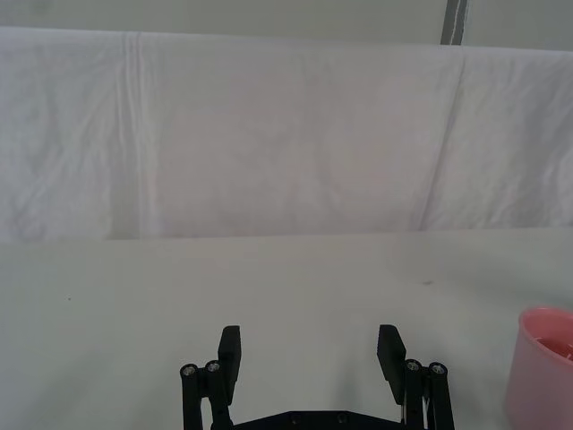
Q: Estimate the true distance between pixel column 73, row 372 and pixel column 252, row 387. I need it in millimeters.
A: 165 mm
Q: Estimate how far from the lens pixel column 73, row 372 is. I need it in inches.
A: 12.6 in
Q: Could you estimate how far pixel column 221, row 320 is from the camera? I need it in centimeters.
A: 38.9 cm
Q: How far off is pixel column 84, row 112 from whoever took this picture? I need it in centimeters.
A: 51.0 cm
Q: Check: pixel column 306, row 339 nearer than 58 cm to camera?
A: yes
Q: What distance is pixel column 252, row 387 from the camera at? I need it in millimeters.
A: 309 mm
